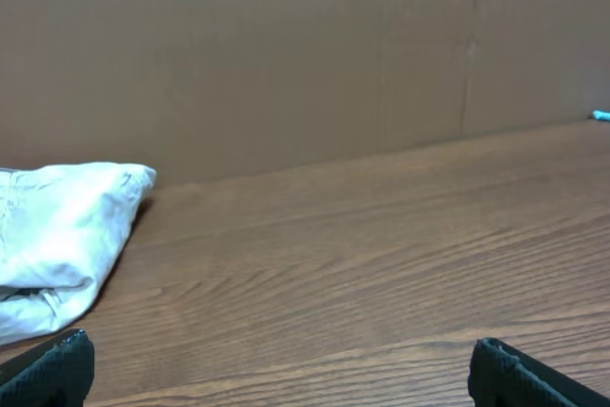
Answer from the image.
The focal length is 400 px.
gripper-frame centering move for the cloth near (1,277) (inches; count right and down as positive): [-10, 5]
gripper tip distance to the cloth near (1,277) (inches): 14
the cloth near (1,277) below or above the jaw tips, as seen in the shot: above
